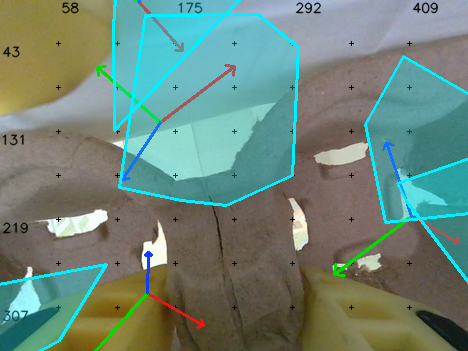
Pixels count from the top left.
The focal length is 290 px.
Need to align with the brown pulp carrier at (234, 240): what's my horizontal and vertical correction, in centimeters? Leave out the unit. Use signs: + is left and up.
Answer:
0.1, 2.8
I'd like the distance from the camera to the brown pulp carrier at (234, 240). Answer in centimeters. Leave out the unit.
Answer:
6.8
